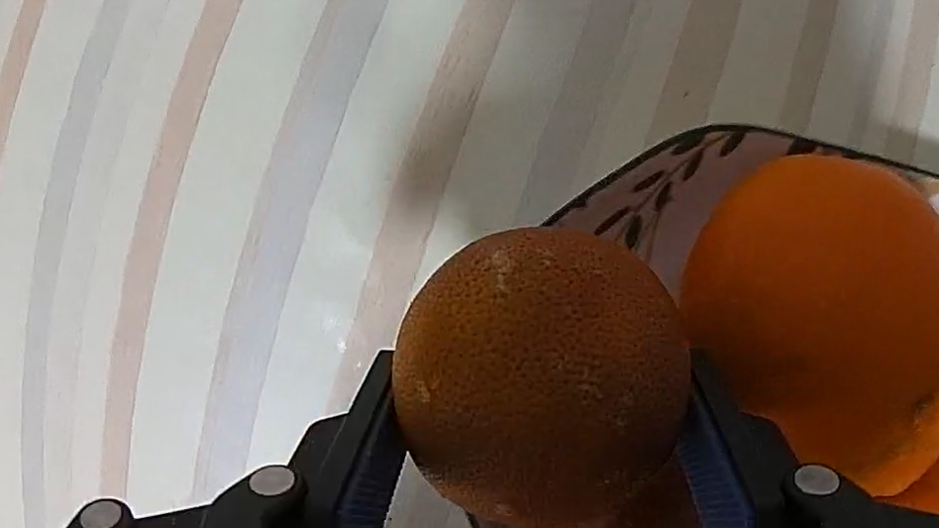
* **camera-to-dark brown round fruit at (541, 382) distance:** 8.6 centimeters
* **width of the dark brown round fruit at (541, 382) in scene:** 4.8 centimeters
